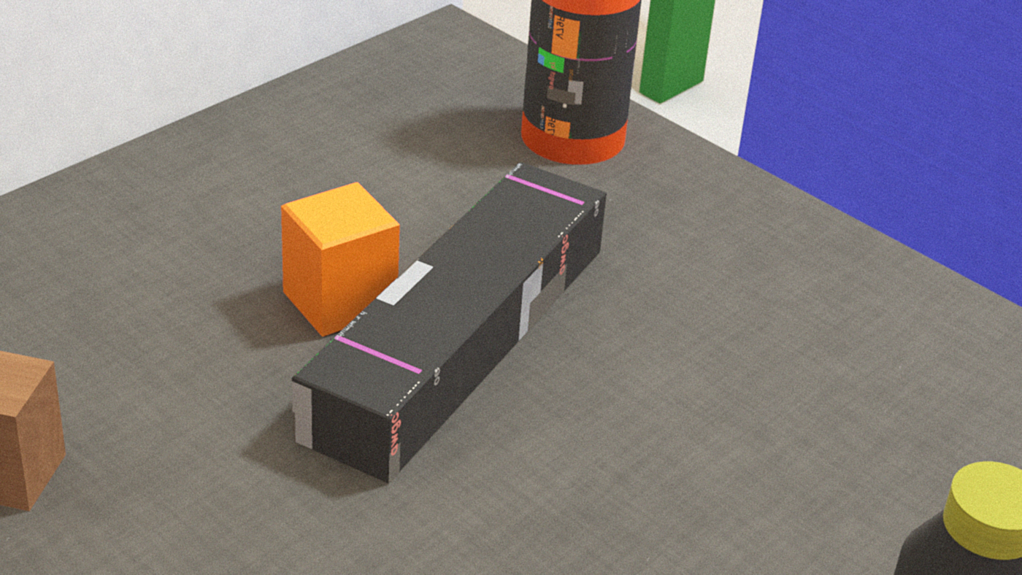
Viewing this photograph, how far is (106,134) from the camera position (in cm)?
86.0

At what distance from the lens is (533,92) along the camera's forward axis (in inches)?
34.06

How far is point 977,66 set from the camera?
1174 mm

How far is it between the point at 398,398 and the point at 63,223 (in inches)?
8.89

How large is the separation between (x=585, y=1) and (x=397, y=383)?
23.5cm

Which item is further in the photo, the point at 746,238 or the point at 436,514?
the point at 746,238

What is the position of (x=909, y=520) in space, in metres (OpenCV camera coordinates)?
(0.157, 0.092, 0.688)

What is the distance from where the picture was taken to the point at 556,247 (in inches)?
30.01

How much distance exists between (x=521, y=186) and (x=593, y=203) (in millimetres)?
34

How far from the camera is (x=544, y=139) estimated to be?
34.38 inches

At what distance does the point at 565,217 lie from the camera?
2.550ft

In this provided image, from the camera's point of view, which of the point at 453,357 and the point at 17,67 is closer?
the point at 453,357

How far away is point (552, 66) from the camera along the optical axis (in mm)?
847

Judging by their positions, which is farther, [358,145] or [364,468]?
[358,145]

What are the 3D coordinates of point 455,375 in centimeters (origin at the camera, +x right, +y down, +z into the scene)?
(-2.2, 3.6, 70.9)

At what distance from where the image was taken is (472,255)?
2.464 feet

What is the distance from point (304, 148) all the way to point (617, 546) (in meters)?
0.303
